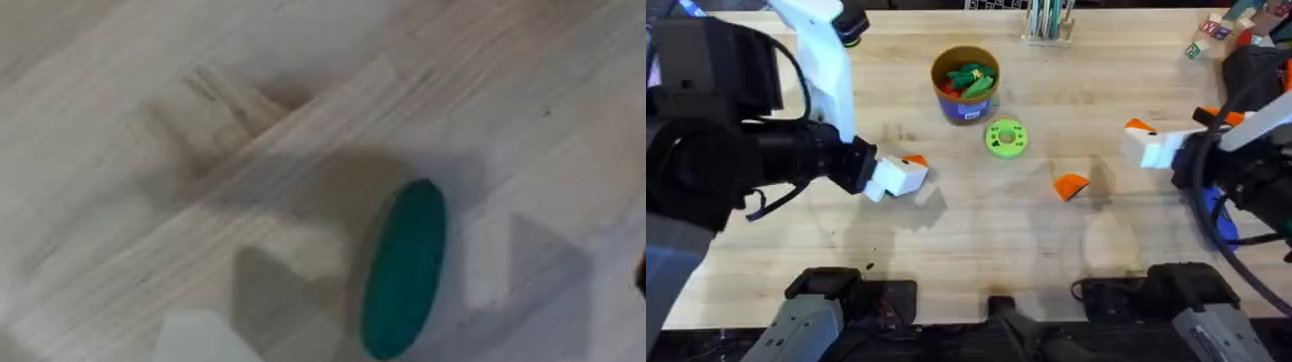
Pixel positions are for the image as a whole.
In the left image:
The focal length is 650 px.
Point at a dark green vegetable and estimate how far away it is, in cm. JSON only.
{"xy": [403, 268], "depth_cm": 31.0}
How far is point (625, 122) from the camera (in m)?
0.347
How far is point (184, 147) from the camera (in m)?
0.334
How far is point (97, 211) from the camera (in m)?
0.330
